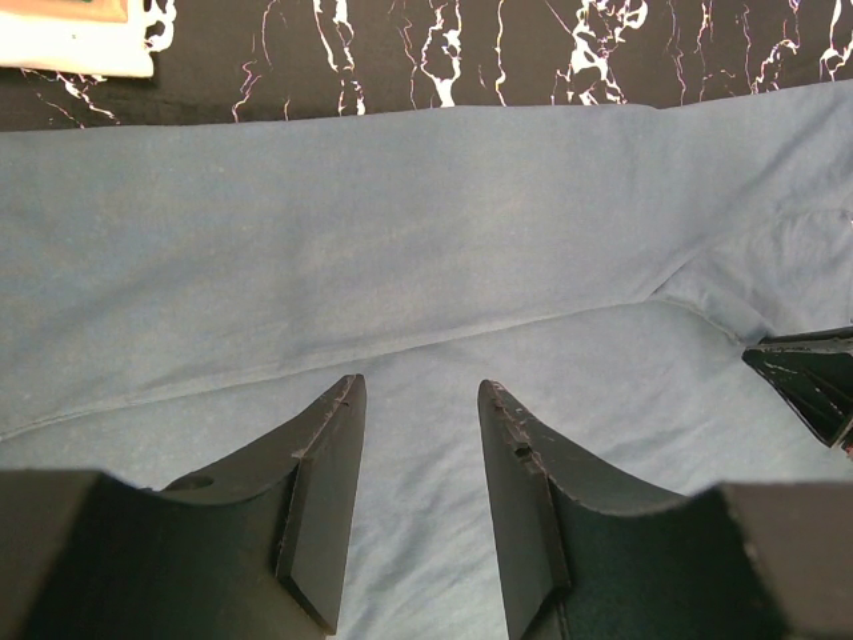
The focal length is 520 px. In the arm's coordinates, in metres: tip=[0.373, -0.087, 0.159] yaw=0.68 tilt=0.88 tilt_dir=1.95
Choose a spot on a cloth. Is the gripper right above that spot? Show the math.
Cloth: pixel (588, 259)
Going straight down, the gripper lands at: (333, 350)
Error right in the picture: about 0.162 m
Error up in the picture: about 0.058 m
Picture right, in the arm's axes = (cos(yaw), sin(yaw)) = (cos(0.68), sin(0.68)) = (0.778, 0.629)
Picture up, in the arm's axes = (-sin(yaw), cos(yaw)) = (-0.629, 0.778)
Move = error right * picture right + error up * picture up = 0.162 * (0.778, 0.629) + 0.058 * (-0.629, 0.778) = (0.090, 0.147) m
Goal = tip + move = (0.373, -0.087) + (0.090, 0.147) = (0.463, 0.060) m
Length of the move = sqrt(0.090^2 + 0.147^2) = 0.172 m
Lined up (within 0.02 m)? 0.172 >= 0.02, so no
